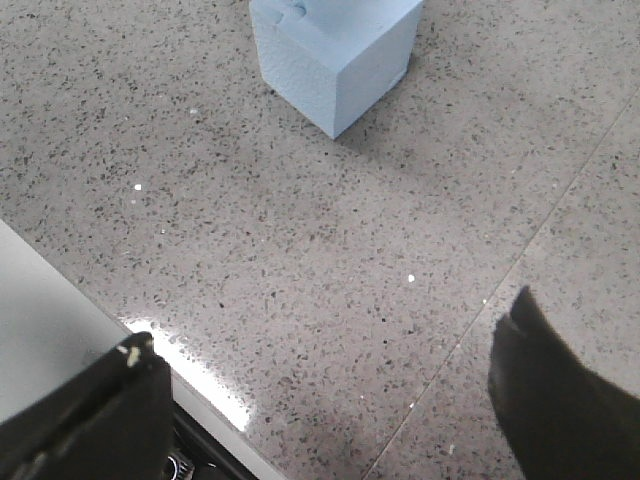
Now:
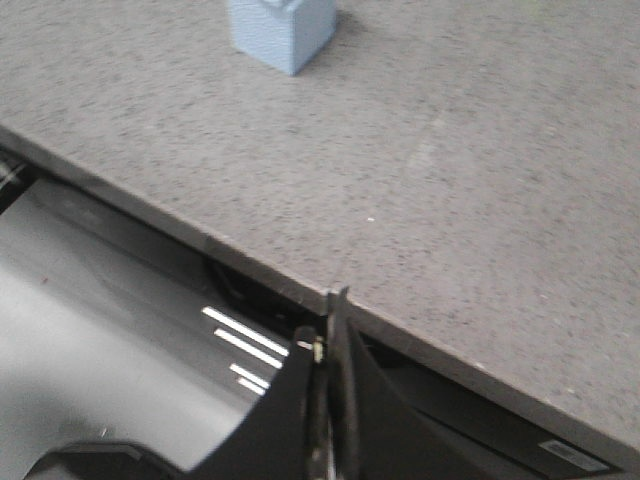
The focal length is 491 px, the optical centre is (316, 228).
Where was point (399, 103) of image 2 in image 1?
[480, 206]
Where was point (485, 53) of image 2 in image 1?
[618, 135]
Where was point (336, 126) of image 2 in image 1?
[386, 234]
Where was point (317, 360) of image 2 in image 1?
on the gripper
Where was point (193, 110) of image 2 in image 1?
[195, 182]
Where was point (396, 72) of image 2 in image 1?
[484, 153]
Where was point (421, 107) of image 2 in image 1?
[511, 223]
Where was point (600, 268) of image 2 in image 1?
out of view
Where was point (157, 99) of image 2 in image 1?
[149, 157]
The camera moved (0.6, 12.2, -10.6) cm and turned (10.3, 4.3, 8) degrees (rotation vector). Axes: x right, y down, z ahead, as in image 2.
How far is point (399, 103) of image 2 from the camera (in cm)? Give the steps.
Match in image 1: (480, 206)
Lens distortion: small
With the camera's turn undone = (480, 206) rotated by (-10.3, -4.3, -8) degrees = (442, 274)
Shift in y = 274 - 103 = 171 px
Pixels from centre = 274 - 228 = 46 px
Depth = (focal length × move down - pixels from centre × move ahead) / shift = (491 × 12.2 - 46 × (-10.6)) / 171 = (5990.2 - (-487.6)) / 171 = 6477.8 / 171 = 37.9 cm
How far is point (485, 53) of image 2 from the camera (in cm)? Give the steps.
Match in image 1: (618, 135)
Lens distortion: small
With the camera's turn undone = (618, 135) rotated by (-10.3, -4.3, -8) degrees = (554, 190)
Shift in y = 190 - 53 = 137 px
Pixels from centre = 190 - 228 = -38 px
Depth = (focal length × move down - pixels from centre × move ahead) / shift = (491 × 12.2 - (-38) × (-10.6)) / 137 = (5990.2 - 402.8) / 137 = 5587.4 / 137 = 40.8 cm
